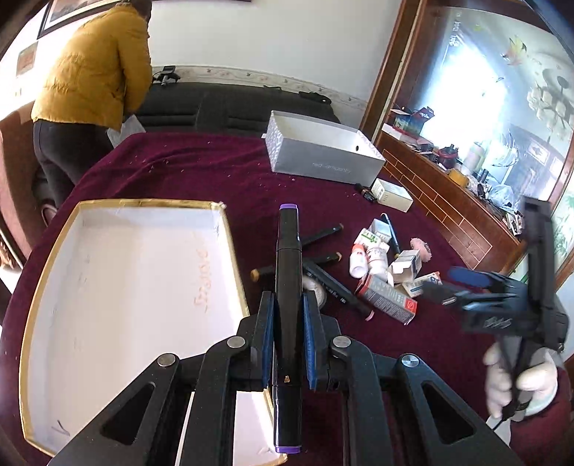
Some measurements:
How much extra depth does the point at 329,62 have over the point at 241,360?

52.1 inches.

